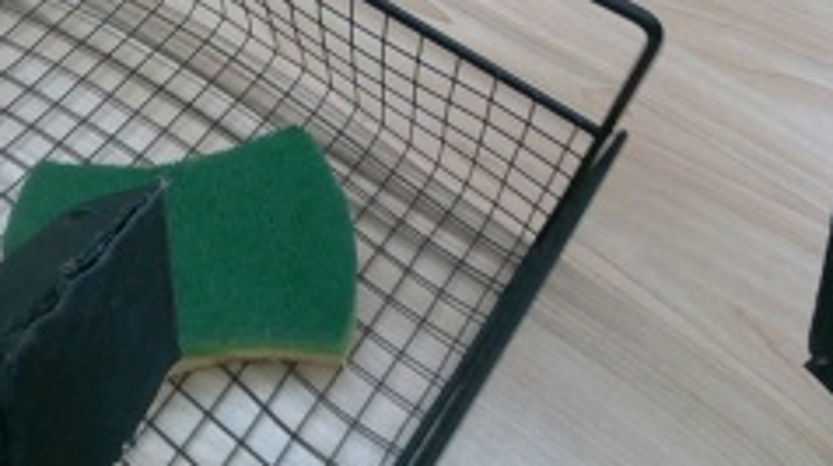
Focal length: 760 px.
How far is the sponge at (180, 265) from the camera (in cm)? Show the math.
Physical size ≈ 6.3 cm
Edges: (178, 161), (183, 368)
Apparent size = √((183 - 178)² + (368 - 161)²) = 207 px
Distance from the camera = focal length × physical size / apparent size = 760 × 6.3 / 207 = 23.1 cm
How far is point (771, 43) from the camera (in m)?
0.337
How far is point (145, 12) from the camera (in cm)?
30.2
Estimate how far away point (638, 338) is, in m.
0.256
